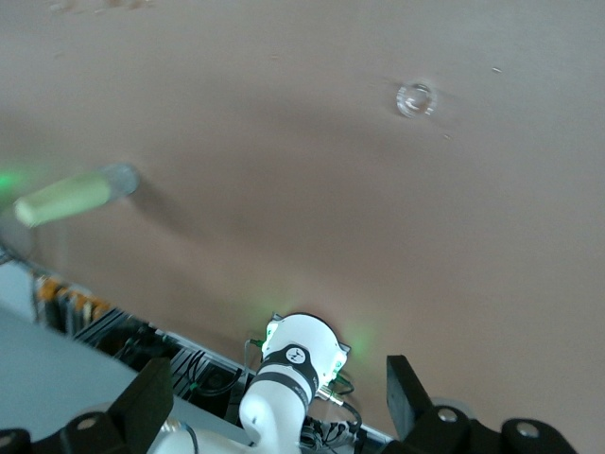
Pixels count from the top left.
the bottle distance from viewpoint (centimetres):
66.8
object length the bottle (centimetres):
24.1
